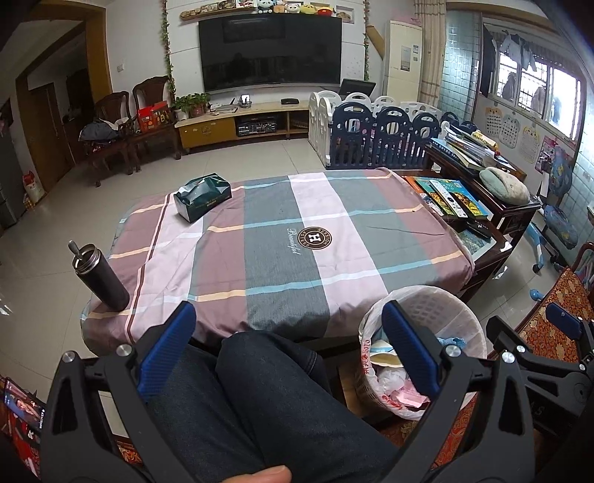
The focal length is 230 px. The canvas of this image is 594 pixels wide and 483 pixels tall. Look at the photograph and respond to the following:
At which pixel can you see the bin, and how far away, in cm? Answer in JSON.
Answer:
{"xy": [446, 297], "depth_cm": 39.4}

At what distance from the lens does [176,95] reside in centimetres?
212.7

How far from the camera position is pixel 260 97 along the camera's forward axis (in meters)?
2.403

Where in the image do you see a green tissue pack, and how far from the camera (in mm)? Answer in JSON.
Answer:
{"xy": [202, 197], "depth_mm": 609}

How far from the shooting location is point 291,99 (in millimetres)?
2343

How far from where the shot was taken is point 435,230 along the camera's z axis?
555 millimetres

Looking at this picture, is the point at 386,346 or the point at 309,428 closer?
the point at 309,428

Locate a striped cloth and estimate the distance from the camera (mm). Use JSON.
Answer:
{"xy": [282, 260], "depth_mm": 503}

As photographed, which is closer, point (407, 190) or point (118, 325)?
point (118, 325)

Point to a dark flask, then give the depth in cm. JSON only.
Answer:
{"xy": [100, 279], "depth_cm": 33.1}

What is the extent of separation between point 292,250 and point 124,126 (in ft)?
8.606

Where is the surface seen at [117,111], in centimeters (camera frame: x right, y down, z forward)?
(-216.1, -162.1, 194.4)

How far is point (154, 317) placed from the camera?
382mm

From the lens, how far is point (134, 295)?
42.8 centimetres

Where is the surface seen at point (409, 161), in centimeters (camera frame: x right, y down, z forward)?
(116.0, -73.5, 185.4)

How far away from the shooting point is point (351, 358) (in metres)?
0.672

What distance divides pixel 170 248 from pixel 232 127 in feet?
6.847

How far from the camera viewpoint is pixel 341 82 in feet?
7.727

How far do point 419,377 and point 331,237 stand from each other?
492 millimetres

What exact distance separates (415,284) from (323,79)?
2.816m
